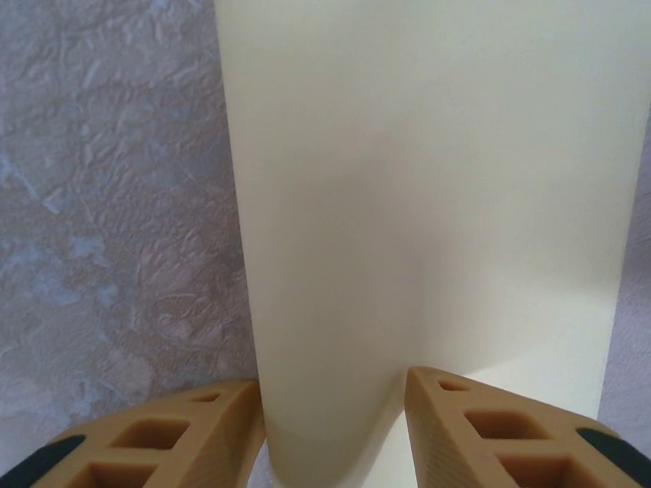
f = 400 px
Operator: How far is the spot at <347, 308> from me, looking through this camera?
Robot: 8.2 cm
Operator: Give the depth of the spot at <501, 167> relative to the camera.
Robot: 8.0 cm
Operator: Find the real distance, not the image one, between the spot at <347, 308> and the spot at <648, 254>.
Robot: 7.7 cm
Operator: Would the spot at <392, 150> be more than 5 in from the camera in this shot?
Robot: No
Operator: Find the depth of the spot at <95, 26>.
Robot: 6.4 cm
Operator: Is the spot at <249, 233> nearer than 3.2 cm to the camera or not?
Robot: No
